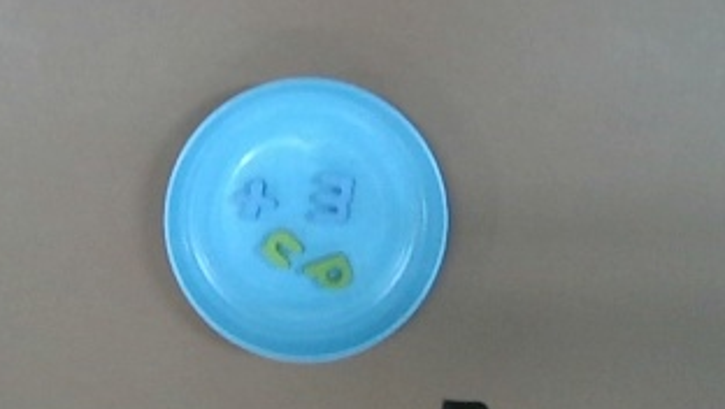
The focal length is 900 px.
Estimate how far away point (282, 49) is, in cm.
66.0
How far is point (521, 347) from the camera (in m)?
0.66
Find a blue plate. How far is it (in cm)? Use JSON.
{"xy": [391, 168], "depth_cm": 65.3}
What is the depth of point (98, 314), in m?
0.66
